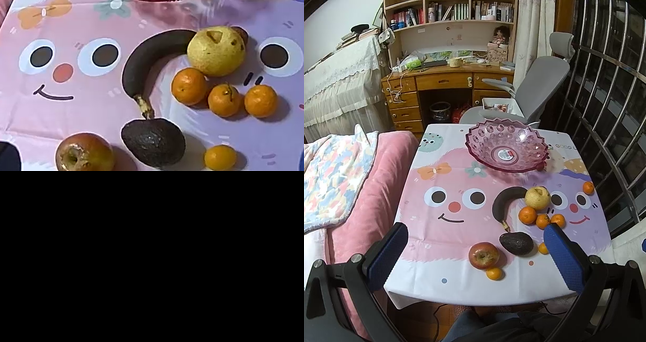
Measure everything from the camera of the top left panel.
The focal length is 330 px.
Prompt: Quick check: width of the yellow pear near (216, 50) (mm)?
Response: 75

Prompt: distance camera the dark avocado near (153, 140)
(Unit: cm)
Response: 36.0

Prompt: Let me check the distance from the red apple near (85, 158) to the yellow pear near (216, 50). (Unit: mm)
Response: 201

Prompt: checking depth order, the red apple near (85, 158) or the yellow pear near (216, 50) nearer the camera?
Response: red apple

